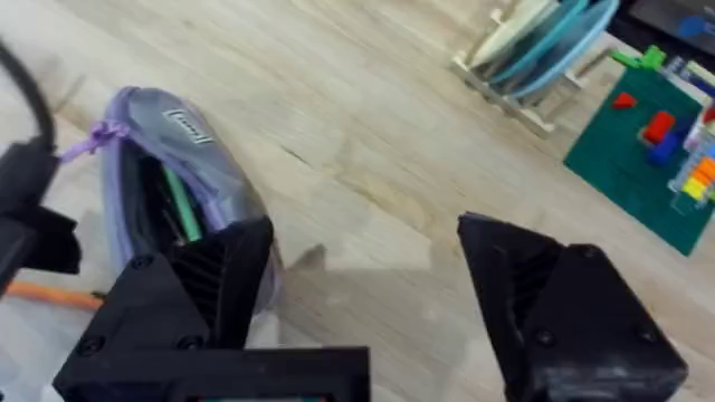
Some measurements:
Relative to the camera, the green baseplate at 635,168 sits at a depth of 43.0 cm.
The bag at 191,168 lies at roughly 30.0 cm from the camera.
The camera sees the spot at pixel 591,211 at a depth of 42.2 cm.
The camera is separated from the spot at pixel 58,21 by 40.6 cm.
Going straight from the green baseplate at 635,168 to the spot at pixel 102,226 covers 53.1 cm.
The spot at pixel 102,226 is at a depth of 37.3 cm.
